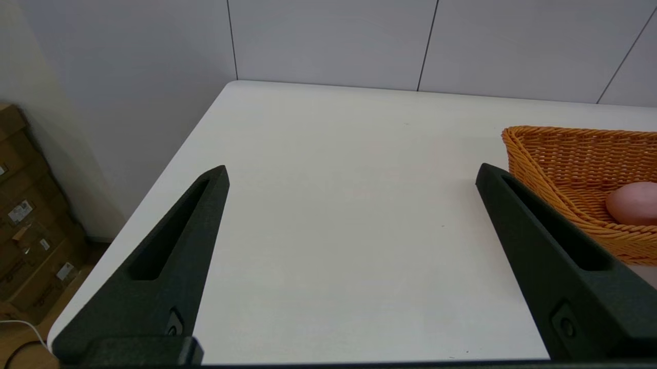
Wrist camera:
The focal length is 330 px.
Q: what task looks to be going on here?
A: Probably moving an item into or out of a basket.
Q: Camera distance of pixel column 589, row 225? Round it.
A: 30 centimeters
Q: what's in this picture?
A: An open dark gripper over a mostly empty white table, with a woven orange-tan basket holding a pinkish rounded object at the right and cardboard boxes on the floor at the left.
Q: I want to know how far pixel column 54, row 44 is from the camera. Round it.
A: 67 centimeters
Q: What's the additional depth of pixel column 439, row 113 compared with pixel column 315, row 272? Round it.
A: 30 centimeters
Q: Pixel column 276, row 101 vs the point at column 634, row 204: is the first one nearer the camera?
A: No
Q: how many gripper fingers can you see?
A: Two gripper fingers are visible.
